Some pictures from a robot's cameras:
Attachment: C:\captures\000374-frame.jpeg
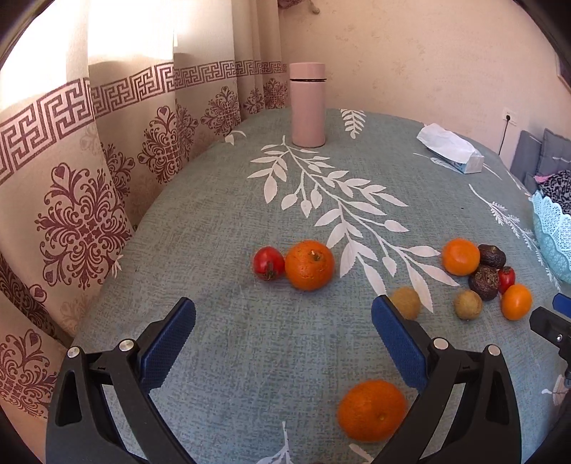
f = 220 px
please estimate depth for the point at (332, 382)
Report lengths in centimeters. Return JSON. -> {"result_cm": 11.5}
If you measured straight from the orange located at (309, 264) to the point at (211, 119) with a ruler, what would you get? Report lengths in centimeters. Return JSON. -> {"result_cm": 47.9}
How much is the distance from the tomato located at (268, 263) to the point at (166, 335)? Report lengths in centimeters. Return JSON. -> {"result_cm": 9.9}
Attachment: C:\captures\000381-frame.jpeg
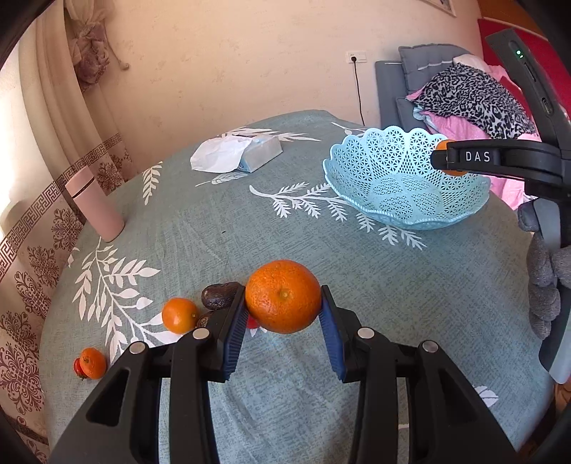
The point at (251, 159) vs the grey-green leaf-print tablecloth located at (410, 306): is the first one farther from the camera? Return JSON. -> {"result": true}
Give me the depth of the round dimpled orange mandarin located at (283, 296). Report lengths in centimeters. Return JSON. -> {"result_cm": 9.7}
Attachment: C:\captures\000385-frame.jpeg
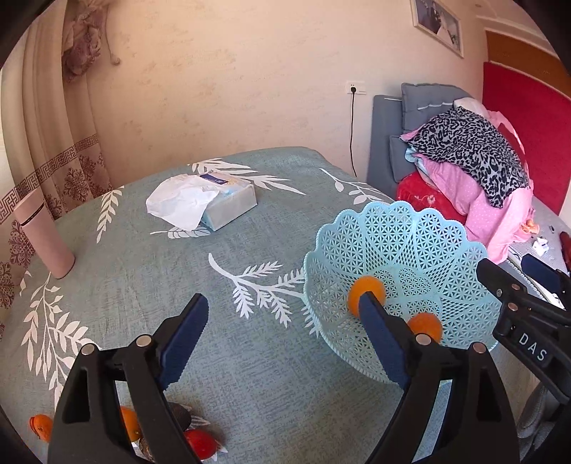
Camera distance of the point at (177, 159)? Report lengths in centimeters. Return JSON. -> {"result_cm": 100.1}
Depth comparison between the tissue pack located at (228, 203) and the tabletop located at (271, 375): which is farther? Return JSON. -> {"result": "tissue pack"}
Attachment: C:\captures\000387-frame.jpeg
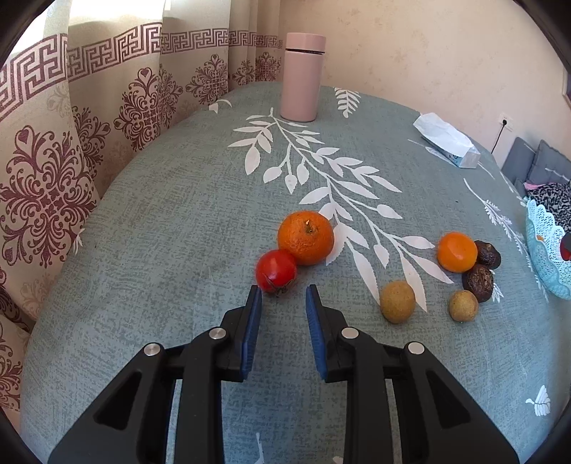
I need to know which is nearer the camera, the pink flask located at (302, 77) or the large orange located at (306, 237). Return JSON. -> {"result": "large orange"}
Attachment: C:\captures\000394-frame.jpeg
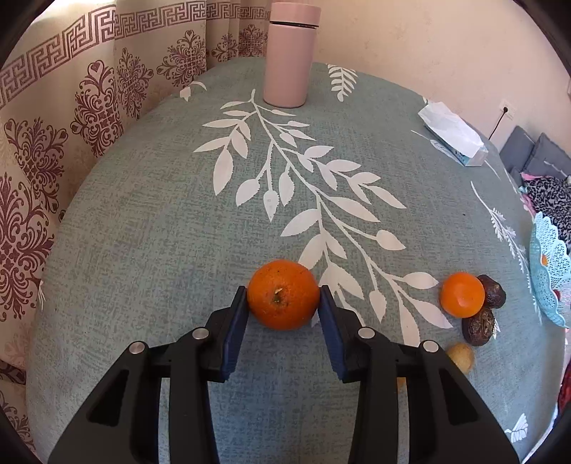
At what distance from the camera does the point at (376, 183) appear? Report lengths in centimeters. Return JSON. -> {"result_cm": 20.3}
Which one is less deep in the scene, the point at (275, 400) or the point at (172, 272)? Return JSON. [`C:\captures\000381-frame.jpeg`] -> {"result": "point at (275, 400)"}
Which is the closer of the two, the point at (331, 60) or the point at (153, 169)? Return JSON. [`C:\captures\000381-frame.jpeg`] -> {"result": "point at (153, 169)"}
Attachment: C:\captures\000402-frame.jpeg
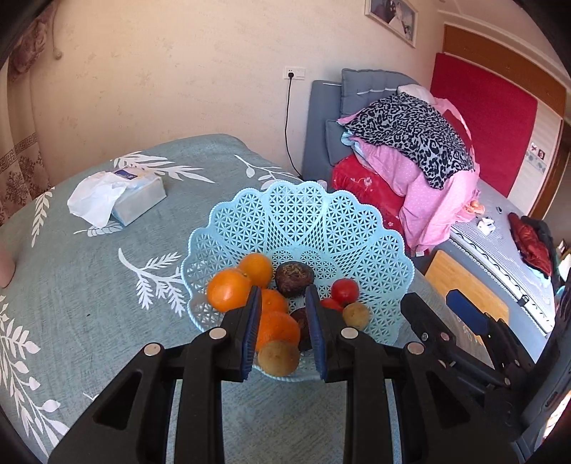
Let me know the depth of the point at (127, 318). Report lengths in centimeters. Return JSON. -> {"result_cm": 17.7}
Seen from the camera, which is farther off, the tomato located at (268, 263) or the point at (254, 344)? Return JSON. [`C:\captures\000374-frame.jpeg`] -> {"result": "tomato located at (268, 263)"}
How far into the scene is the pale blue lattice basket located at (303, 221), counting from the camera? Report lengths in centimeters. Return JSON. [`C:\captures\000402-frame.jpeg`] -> {"result_cm": 27.1}
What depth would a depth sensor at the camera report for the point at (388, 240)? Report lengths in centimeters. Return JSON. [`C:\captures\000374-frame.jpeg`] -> {"result_cm": 20.7}
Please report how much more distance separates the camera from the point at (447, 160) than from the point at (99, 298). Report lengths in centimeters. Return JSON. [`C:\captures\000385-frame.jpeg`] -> {"result_cm": 74.6}
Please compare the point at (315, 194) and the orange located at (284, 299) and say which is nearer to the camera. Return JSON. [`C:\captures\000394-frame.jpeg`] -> {"result": "orange located at (284, 299)"}
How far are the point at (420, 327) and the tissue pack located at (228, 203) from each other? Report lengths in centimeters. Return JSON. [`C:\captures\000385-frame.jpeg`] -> {"result_cm": 28.6}
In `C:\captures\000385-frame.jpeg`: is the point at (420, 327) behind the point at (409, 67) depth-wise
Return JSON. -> {"result": false}
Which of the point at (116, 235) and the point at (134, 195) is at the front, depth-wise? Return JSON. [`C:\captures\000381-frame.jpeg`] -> {"result": "point at (116, 235)"}
